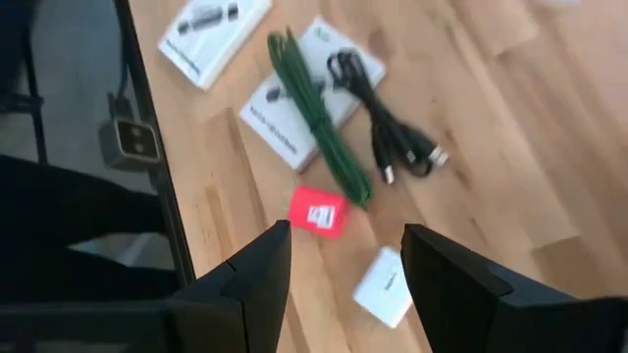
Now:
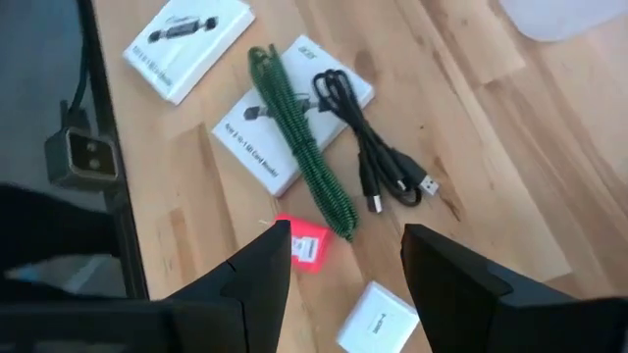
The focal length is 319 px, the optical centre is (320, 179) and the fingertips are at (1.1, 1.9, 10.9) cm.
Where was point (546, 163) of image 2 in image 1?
[558, 134]
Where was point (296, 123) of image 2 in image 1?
[313, 103]
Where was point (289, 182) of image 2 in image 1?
[309, 159]
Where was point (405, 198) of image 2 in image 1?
[416, 170]
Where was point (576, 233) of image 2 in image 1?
[585, 199]
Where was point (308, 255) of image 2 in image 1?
[326, 222]
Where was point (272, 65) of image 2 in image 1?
[289, 50]
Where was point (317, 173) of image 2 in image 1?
[333, 149]
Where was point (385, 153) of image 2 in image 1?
[395, 128]
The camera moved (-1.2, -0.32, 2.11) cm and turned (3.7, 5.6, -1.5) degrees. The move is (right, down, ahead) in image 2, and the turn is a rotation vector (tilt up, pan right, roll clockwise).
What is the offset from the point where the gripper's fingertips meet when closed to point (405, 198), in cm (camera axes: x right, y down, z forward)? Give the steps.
Match in image 1: (416, 170)
Lens distortion: small
Corrected for the turn = (416, 170) rotated by (-3.7, -5.6, 1.5) degrees = (383, 193)
Disparity in x = 383 - 405 = -22 px
Pixels from centre = 383 - 320 = 63 px
Depth = (focal length * move right - pixels from centre * move ahead) / disparity = (319 * (-1.2) - 63 * 2.11) / (-22) = (-382.8 - 132.93) / (-22) = -515.73 / (-22) = 23.4 cm
Right of the camera = (x - centre x) * depth / focal length = (405 - 320) * 23.4 / 319 = 6.2 cm
Down from the camera = (y - centre y) * depth / focal length = (198 - 179) * 23.4 / 319 = 1.4 cm
Offset = (right, down, depth) - fingertips = (6.2, 1.4, 23.4) - (1.1, 1.9, 10.9) = (5.1, -0.5, 12.5) cm
Would closing now pinch that exact spot? no
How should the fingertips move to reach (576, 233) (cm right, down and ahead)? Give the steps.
Match in image 1: (585, 199)
Lens distortion: small
Corrected for the turn = (585, 199) rotated by (-3.7, -5.6, 1.5) degrees = (537, 224)
Disparity in x = 537 - 576 = -39 px
Pixels from centre = 537 - 320 = 217 px
Depth = (focal length * move right - pixels from centre * move ahead) / disparity = (319 * (-1.2) - 217 * 2.11) / (-39) = (-382.8 - 457.87) / (-39) = -840.67 / (-39) = 21.6 cm
Right of the camera ~ 17.5 cm
Down from the camera ~ 3.8 cm
Offset = (right, down, depth) - fingertips = (17.5, 3.8, 21.6) - (1.1, 1.9, 10.9) = (16.4, 1.9, 10.7) cm
Would closing now pinch that exact spot? no
